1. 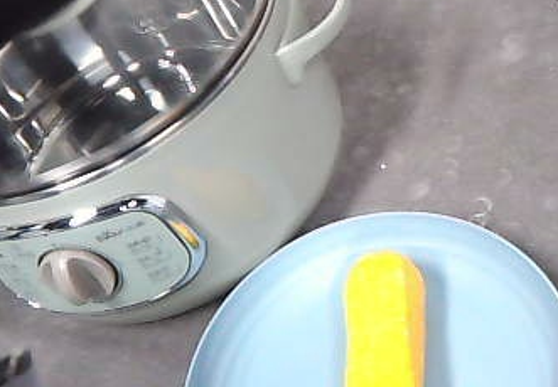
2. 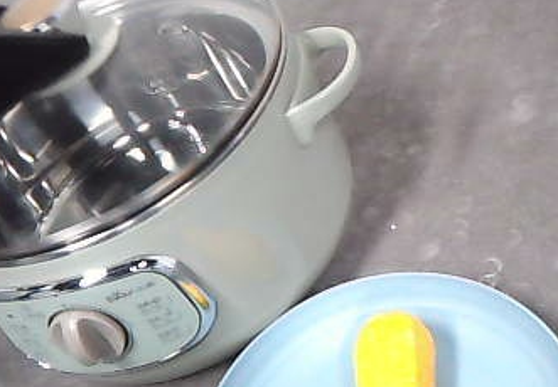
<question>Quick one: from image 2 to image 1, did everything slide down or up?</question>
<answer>up</answer>
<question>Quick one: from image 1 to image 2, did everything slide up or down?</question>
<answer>down</answer>
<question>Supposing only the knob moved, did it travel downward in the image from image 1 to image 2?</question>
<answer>yes</answer>
